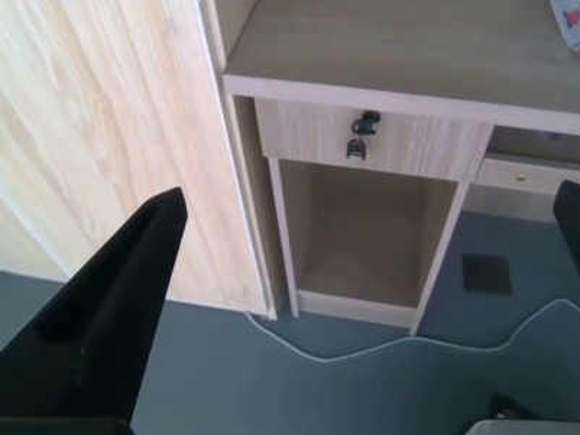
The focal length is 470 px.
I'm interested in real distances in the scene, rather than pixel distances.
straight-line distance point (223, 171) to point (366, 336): 0.60 meters
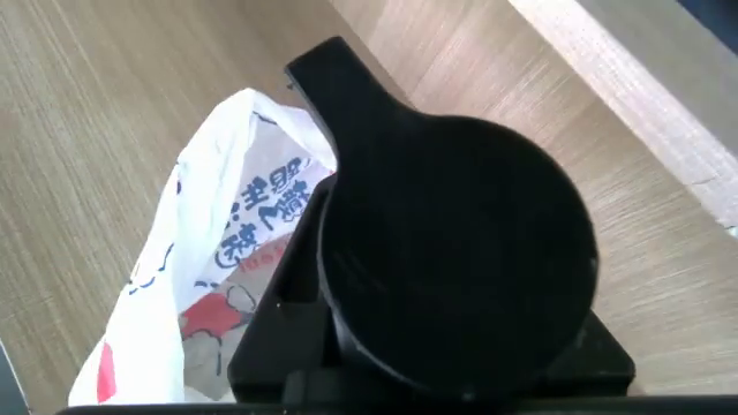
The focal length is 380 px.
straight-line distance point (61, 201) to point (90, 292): 0.09 meters
